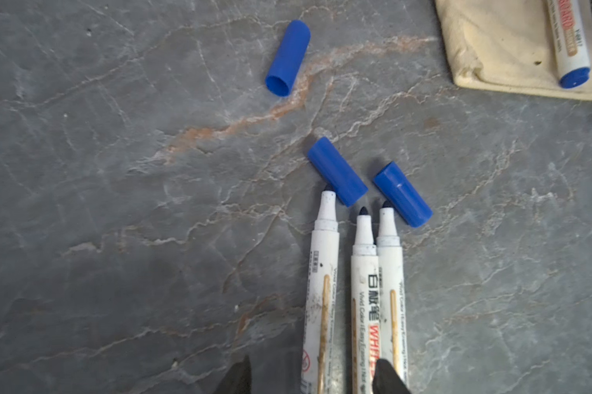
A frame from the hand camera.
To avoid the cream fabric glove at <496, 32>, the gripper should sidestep left.
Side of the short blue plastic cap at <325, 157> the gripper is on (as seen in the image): left
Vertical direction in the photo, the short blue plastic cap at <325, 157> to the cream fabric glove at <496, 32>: up.
